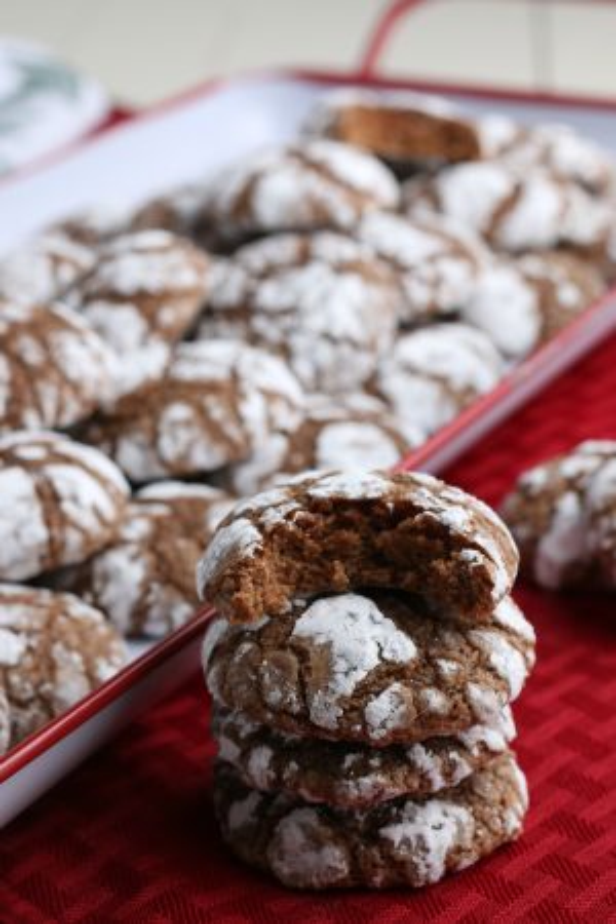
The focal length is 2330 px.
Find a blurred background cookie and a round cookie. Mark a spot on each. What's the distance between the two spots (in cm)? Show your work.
Blurred background cookie: pixel (200, 411), depth: about 59.7 cm
Round cookie: pixel (368, 670), depth: about 44.0 cm
Gap across the image: about 6.5 cm
Depth gap = 59.7 - 44.0 = 15.7 cm
Total distance = sqrt(gap across the image^2 + depth gap^2) = sqrt(6.5^2 + 15.7^2) = 17.0 cm
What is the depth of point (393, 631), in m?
0.45
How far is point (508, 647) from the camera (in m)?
0.45
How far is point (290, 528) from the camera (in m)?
0.45
